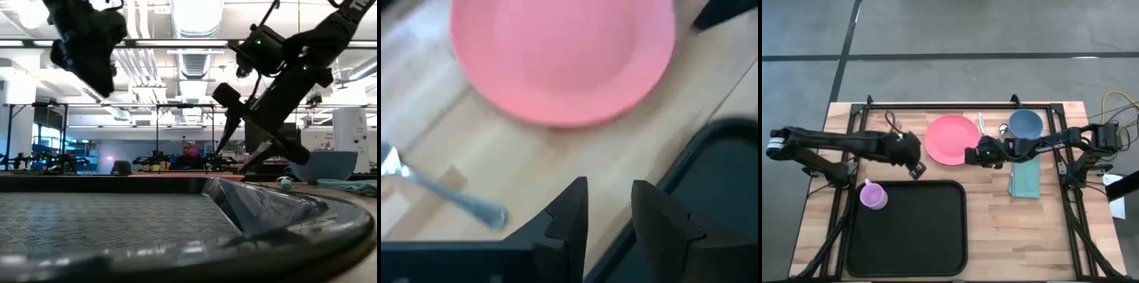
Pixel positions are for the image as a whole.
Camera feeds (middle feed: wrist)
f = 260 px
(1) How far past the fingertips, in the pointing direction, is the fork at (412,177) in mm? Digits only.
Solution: 137
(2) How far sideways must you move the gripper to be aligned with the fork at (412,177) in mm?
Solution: 191 to the left
